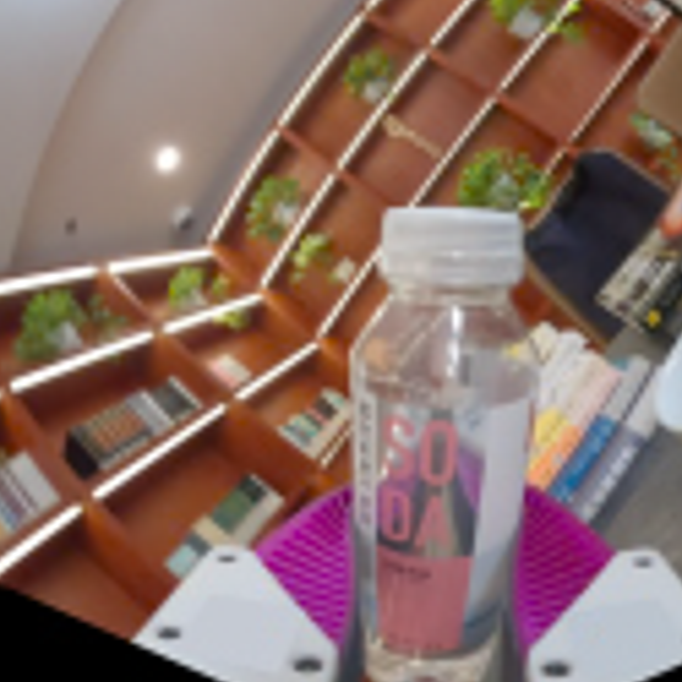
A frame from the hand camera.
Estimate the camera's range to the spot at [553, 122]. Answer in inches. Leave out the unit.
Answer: 83.4
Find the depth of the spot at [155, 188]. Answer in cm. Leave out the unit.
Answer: 239.1
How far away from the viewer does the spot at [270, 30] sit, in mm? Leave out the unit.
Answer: 2057
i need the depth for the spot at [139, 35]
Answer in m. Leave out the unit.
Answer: 1.555
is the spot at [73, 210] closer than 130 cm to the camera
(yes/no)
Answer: No
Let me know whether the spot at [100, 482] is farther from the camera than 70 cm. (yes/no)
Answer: Yes
